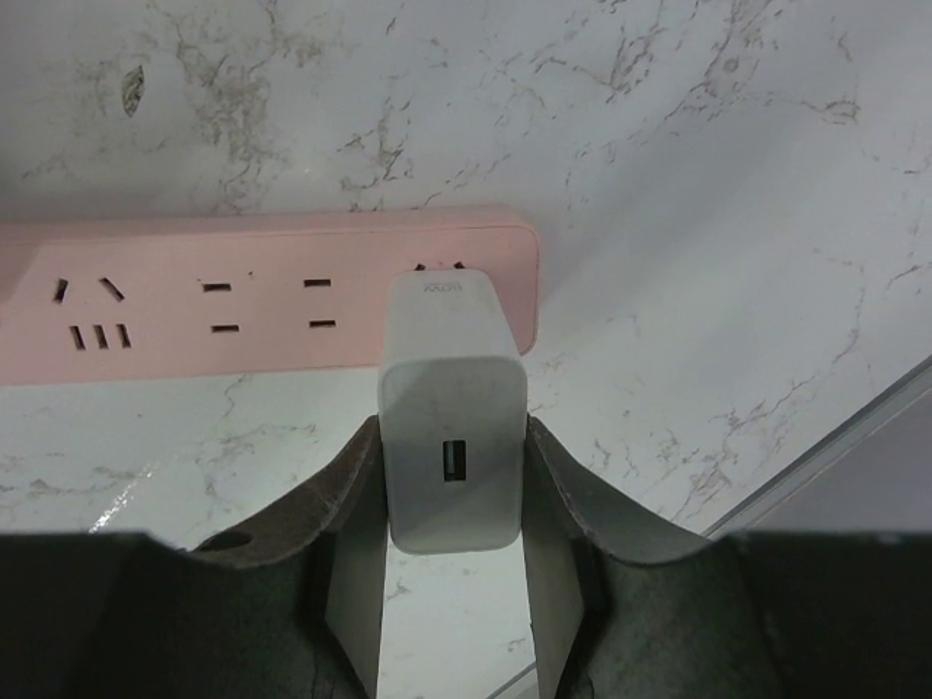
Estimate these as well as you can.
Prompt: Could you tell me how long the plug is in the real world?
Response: My estimate is 2.9 in.

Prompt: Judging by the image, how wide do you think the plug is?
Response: roughly 1.2 in

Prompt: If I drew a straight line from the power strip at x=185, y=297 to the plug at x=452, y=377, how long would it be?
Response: About 3.5 in apart.

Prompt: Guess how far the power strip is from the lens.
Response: 6.3 in from the camera.

